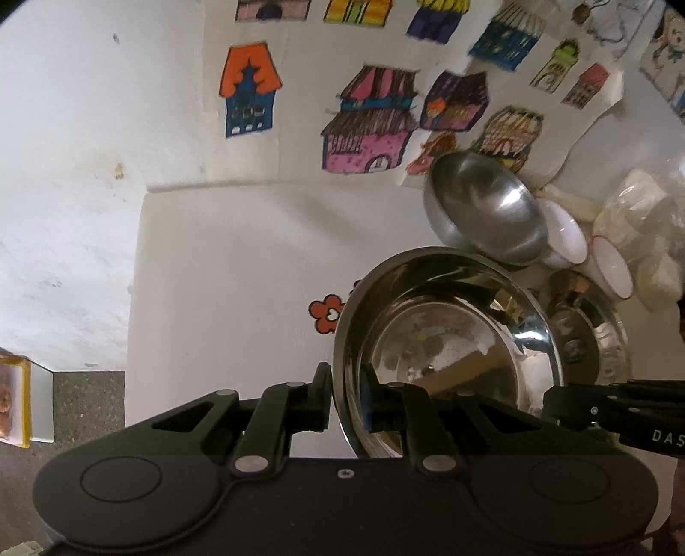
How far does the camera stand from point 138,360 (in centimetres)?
18.5

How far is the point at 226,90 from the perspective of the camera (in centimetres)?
18.2

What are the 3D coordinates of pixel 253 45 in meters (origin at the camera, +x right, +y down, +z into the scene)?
(-0.061, -0.163, 0.156)

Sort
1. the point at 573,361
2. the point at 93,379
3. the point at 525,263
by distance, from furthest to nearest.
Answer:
the point at 93,379 → the point at 573,361 → the point at 525,263

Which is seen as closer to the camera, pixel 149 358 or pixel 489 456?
pixel 489 456

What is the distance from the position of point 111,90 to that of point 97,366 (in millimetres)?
787

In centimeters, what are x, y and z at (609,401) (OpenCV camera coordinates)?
(14.9, 6.1, 12.8)

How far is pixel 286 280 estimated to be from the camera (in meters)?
0.234

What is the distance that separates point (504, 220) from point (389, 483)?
0.930 feet

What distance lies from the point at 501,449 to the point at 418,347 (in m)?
0.130

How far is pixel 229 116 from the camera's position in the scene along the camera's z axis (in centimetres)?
20.4

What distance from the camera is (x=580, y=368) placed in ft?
0.841

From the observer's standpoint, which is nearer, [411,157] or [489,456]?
[489,456]

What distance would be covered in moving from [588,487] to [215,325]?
0.218 m

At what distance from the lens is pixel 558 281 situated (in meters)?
0.271

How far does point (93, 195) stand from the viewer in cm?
22.2

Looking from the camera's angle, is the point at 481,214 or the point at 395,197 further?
the point at 395,197

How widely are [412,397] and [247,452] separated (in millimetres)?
55

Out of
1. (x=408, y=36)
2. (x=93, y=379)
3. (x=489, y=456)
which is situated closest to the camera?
(x=489, y=456)

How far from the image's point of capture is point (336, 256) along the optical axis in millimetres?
252

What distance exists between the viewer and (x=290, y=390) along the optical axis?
3.92 inches

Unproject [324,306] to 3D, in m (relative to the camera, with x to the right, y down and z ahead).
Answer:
(-0.015, 0.009, 0.233)

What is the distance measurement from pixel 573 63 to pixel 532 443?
317mm
